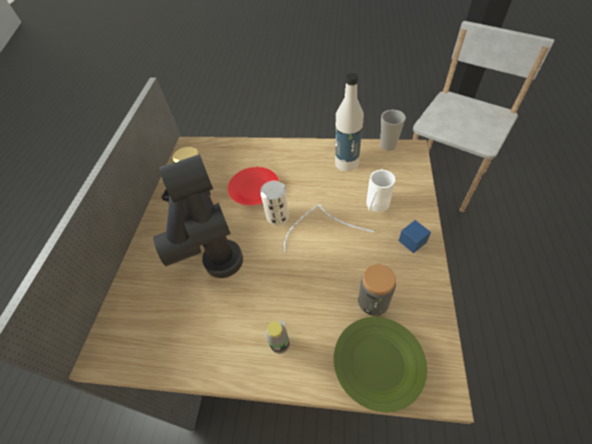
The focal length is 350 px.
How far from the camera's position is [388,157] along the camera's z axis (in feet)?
3.696

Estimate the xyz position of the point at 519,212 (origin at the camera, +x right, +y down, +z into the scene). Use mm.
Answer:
(1325, -58, 2075)

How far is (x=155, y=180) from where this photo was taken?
3.675 feet

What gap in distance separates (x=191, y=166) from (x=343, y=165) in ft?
1.730

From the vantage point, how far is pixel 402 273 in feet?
2.887

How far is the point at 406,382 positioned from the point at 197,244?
53.2cm

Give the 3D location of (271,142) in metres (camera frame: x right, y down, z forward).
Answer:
(-0.085, -0.274, 1.211)

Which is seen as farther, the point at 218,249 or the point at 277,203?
the point at 277,203

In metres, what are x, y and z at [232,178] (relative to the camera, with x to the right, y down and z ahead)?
(-0.199, -0.138, 1.097)

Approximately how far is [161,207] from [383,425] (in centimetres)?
126.4

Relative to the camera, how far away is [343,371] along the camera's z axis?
738 mm

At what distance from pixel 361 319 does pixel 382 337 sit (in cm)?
6.0

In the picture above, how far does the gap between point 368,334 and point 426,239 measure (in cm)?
29.5

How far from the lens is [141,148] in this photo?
1035 mm

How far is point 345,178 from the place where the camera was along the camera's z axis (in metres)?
1.088

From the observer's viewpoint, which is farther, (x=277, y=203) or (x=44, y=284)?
(x=277, y=203)

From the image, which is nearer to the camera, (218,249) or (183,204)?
(183,204)

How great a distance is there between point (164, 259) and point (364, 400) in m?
0.526

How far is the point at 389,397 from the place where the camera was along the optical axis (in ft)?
2.321

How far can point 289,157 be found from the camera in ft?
3.808

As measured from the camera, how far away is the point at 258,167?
111.7 cm
